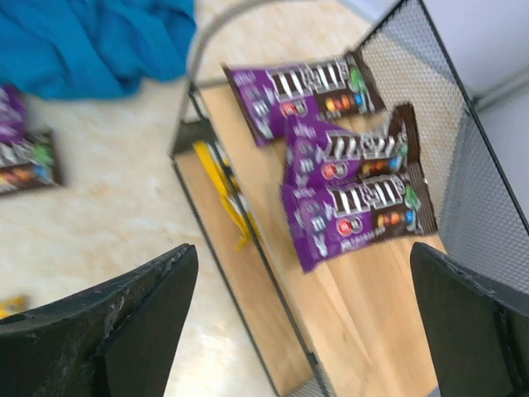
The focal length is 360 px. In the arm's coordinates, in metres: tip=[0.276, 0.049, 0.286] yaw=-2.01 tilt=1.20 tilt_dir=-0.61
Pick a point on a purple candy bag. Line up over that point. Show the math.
Purple candy bag: pixel (324, 90)
Going straight down, the gripper lands at: (205, 286)
Gap right in the image ~ 0.050 m
Gap up in the image ~ 0.141 m
Image right, in the arm's axes = (cos(yaw), sin(yaw)) = (cos(-2.01), sin(-2.01)) = (-0.425, -0.905)
Image up, in the arm's axes = (-sin(yaw), cos(yaw)) = (0.905, -0.425)
Move = gap right * image right + gap up * image up = 0.050 * (-0.425, -0.905) + 0.141 * (0.905, -0.425) = (0.106, -0.105) m
Target = tip + move = (0.276, 0.049) + (0.106, -0.105) = (0.382, -0.056) m
Distance to move = sqrt(0.106**2 + (-0.105)**2) = 0.149 m
Lined up already (within 0.02 m)? 0.149 >= 0.02, so no
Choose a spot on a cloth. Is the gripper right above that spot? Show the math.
Cloth: pixel (71, 49)
Going straight down, the gripper lands at: (205, 286)
Gap right in the image ~ -0.152 m
Gap up in the image ~ 0.210 m
Image right, in the arm's axes = (cos(yaw), sin(yaw)) = (cos(-2.01), sin(-2.01)) = (-0.425, -0.905)
Image up, in the arm's axes = (-sin(yaw), cos(yaw)) = (0.905, -0.425)
Move = gap right * image right + gap up * image up = -0.152 * (-0.425, -0.905) + 0.210 * (0.905, -0.425) = (0.255, 0.048) m
Target = tip + move = (0.276, 0.049) + (0.255, 0.048) = (0.531, 0.097) m
Distance to move = sqrt(0.255**2 + 0.048**2) = 0.259 m
Lined up (within 0.02 m)? 0.259 >= 0.02, so no
